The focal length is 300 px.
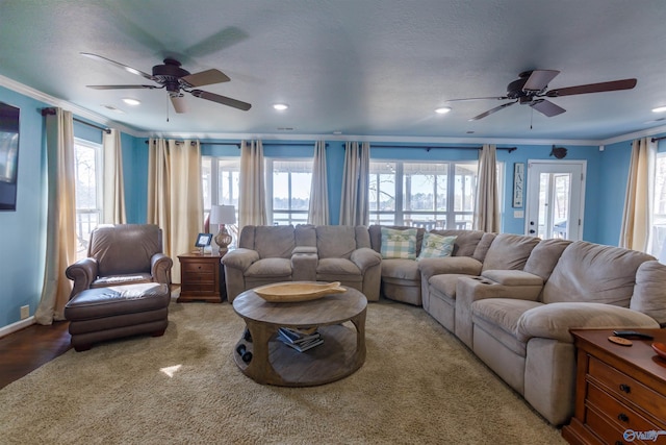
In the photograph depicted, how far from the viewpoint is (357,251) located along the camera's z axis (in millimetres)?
4262

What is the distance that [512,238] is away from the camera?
3.33m

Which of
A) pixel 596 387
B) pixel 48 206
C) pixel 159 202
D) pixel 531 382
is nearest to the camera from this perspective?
pixel 596 387

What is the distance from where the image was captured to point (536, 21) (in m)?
1.84

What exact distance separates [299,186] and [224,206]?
1.42 meters

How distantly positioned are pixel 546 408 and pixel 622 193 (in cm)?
499

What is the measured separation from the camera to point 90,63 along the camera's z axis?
2.45 meters

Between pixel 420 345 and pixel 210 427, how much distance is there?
1847 mm

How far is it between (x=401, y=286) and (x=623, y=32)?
305 cm

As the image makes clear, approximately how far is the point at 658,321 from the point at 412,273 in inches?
88.1

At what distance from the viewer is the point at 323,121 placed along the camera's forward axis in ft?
13.7

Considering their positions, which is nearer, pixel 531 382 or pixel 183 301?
pixel 531 382

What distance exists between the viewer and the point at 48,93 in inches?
126

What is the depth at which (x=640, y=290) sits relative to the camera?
189cm

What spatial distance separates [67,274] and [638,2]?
4848 millimetres

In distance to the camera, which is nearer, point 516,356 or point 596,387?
point 596,387

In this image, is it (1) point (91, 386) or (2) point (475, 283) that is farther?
(2) point (475, 283)

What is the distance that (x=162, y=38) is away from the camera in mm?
2047

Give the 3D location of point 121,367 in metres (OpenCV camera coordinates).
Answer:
(-1.65, 1.13, 2.32)

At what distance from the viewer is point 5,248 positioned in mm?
2938

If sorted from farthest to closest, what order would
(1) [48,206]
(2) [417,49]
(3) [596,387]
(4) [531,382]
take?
1. (1) [48,206]
2. (2) [417,49]
3. (4) [531,382]
4. (3) [596,387]

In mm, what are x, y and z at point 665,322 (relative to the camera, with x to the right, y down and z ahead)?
(1965, 591, 1761)

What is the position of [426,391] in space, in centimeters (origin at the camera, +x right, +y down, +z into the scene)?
(64, 117, 206)
